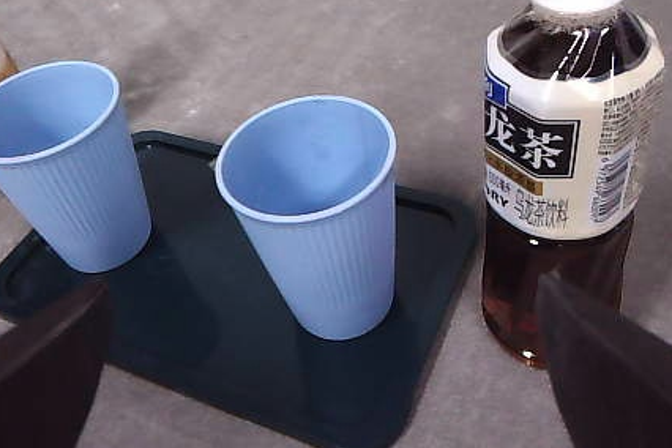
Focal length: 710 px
Question: If I tell the robot to shift its gripper rightward in the camera frame, will that help it reach the bottle at column 574, row 68?
Answer: yes

Question: Suppose the picture is rotated 180 degrees. Which side of the gripper would the bottle at column 574, row 68 then be on, right or left?
Answer: left

